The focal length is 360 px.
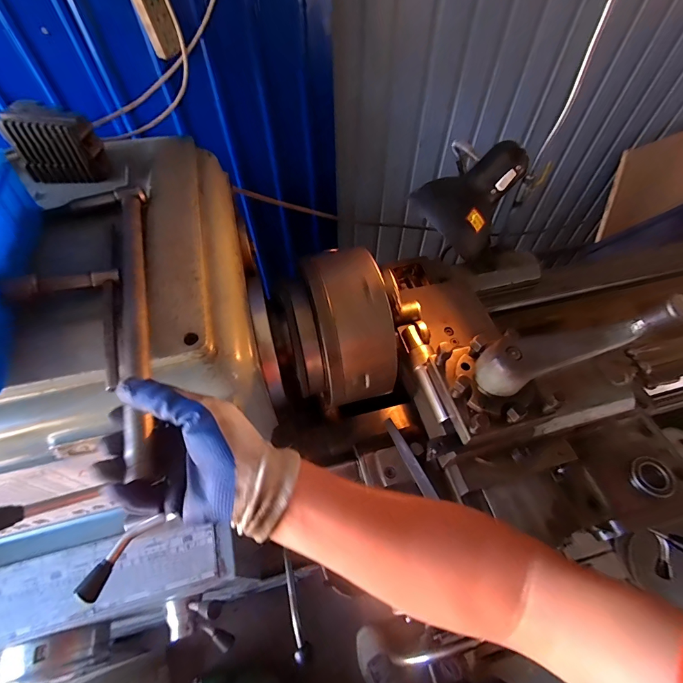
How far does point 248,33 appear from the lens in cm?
84.5

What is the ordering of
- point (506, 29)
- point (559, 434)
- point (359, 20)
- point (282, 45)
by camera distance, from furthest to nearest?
point (506, 29) → point (359, 20) → point (282, 45) → point (559, 434)

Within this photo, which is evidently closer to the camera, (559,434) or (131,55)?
(559,434)

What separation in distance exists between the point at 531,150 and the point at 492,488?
1.548 metres

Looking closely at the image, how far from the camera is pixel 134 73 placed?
817mm

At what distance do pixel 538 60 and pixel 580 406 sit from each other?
1.320 m

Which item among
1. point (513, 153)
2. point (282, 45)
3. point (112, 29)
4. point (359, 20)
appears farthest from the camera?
point (359, 20)

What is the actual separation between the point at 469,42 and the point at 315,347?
1.220 meters

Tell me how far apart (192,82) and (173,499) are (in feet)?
3.208

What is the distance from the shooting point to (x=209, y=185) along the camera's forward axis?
586 mm

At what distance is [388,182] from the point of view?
141.4 cm

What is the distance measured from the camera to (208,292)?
44.0 cm

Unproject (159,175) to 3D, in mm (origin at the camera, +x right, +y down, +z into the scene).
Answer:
(-268, -244, 533)

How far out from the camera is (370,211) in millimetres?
1492

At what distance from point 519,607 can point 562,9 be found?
163.0cm

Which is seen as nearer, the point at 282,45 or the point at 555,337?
the point at 555,337

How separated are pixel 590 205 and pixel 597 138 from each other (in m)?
0.306

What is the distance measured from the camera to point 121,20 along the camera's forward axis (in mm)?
751

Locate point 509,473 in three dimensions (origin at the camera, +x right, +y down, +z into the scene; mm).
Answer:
(265, 208, 572)

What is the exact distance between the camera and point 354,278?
1.620 feet

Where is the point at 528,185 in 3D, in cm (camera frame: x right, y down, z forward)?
(41.2, -34.6, 80.1)

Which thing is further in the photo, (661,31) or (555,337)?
(661,31)

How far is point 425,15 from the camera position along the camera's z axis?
104.0 cm
